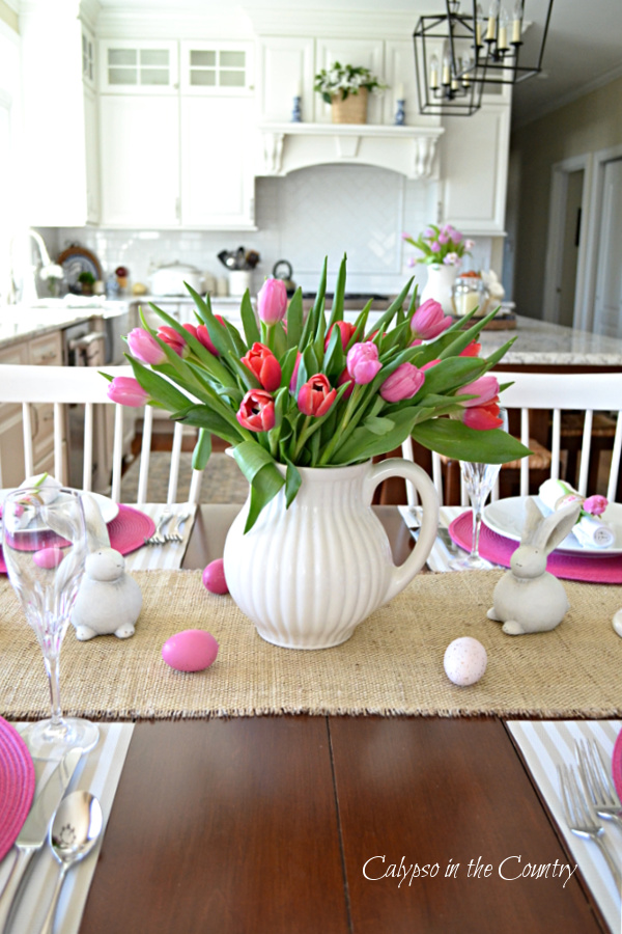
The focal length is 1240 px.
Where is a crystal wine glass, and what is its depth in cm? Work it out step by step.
Pixel: (477, 498)
Endpoints: (467, 569), (500, 409)
Size in the image = sqrt((500 - 467)^2 + (569 - 409)^2) = 163 px
True size ≈ 19.1 cm
Distance = focal length * true size / size in the image = 1240 * 19.1 / 163 = 145.3 cm
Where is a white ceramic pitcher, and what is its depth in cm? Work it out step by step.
Pixel: (323, 555)
Endpoints: (247, 613), (427, 476)
Size in the image = sqrt((427 - 247)^2 + (613 - 476)^2) = 226 px
True size ≈ 21.5 cm
Distance = focal length * true size / size in the image = 1240 * 21.5 / 226 = 118.0 cm
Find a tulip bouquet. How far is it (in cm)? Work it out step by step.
Pixel: (319, 385)
Endpoints: (114, 379), (497, 394)
Size in the image = sqrt((497 - 114)^2 + (394 - 379)^2) = 383 px
True size ≈ 36.2 cm
Distance = focal length * true size / size in the image = 1240 * 36.2 / 383 = 117.2 cm
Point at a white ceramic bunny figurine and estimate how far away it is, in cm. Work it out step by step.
Pixel: (532, 576)
Endpoints: (517, 634), (552, 513)
Size in the image = sqrt((552 - 517)^2 + (634 - 513)^2) = 126 px
True size ≈ 12.9 cm
Distance = focal length * true size / size in the image = 1240 * 12.9 / 126 = 127.0 cm
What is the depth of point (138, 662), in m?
1.19
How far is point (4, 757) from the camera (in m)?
1.04
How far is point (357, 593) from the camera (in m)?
1.18
